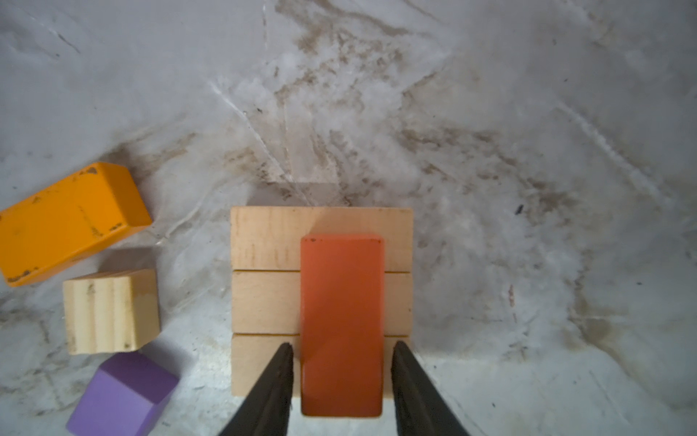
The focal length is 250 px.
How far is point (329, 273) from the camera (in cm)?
8.5
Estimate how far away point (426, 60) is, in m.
0.112
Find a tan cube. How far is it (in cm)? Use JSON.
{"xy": [112, 314], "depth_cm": 10.2}
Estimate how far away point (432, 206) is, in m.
0.114
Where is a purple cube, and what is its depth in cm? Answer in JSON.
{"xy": [127, 395], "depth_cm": 10.2}
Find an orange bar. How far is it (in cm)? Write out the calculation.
Location: (342, 261)
Edges: (342, 234), (342, 416)
Size in pixels = 416 − 234 = 182 px
Physical size ≈ 5.9 cm
Distance = focal length × physical size ÷ size in pixels = 250 × 5.9 ÷ 182 = 8.1 cm
